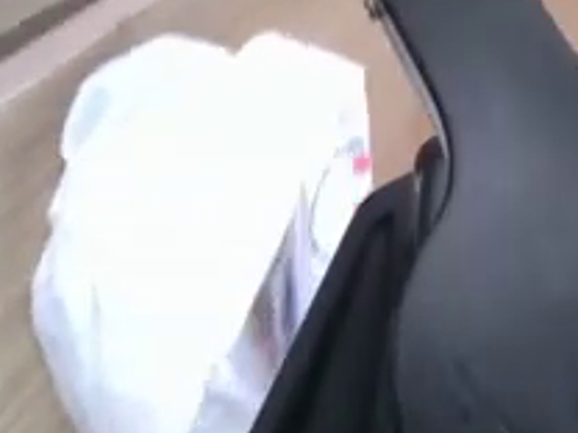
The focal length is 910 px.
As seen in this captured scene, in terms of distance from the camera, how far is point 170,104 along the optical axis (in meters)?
0.384

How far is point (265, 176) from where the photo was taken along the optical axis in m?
0.370

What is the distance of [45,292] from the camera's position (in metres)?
0.360

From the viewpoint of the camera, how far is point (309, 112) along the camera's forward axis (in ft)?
1.302

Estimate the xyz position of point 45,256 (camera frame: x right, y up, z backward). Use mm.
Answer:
(-87, -15, -361)

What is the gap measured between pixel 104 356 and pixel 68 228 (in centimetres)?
4.8

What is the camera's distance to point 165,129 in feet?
1.225

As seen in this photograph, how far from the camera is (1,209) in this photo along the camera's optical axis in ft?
1.169

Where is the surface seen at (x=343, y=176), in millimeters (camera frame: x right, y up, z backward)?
(30, 21, -473)

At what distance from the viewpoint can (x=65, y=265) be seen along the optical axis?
0.350 meters

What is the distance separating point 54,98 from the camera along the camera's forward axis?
1.252 ft

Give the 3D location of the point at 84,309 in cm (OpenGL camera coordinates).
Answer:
(-7.1, -3.4, -34.8)

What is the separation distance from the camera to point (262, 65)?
16.07 inches
